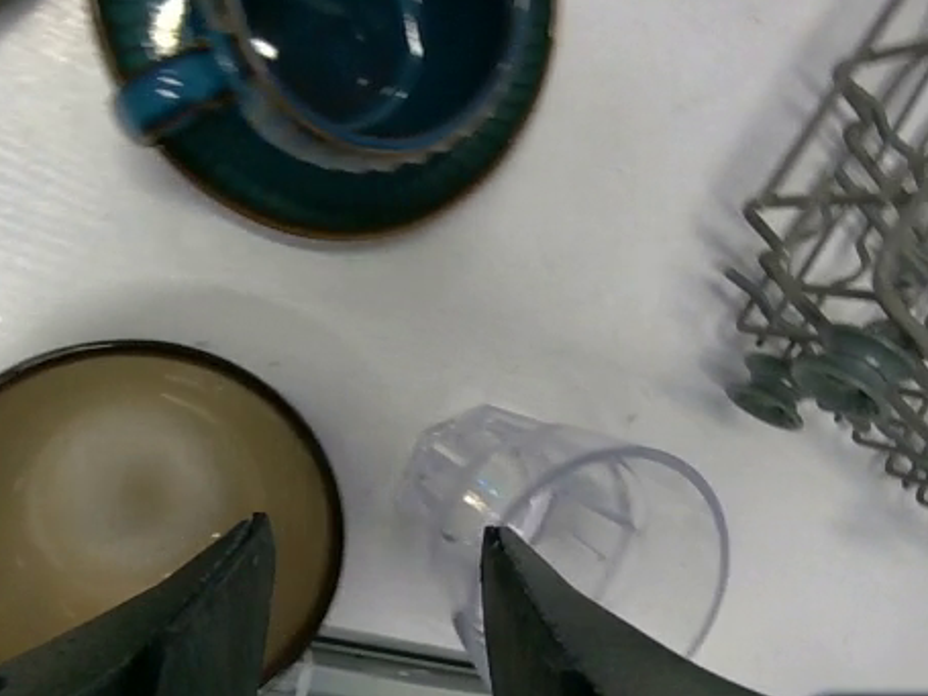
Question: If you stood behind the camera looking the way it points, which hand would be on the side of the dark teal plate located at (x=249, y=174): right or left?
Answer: left

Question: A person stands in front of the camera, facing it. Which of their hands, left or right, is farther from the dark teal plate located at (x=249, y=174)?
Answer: left

